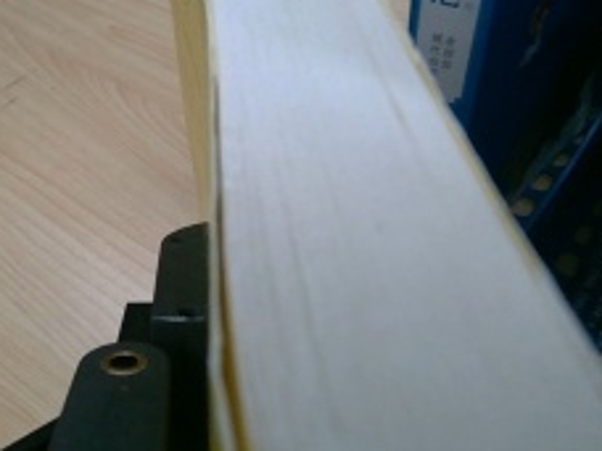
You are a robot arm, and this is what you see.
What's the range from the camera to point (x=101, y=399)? 6.8 centimeters
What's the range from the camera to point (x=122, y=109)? 42.3 centimeters
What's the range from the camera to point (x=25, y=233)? 34.9 centimeters
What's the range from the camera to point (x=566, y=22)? 26.6 centimeters
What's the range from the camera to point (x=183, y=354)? 8.7 centimeters
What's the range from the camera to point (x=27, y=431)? 26.9 centimeters
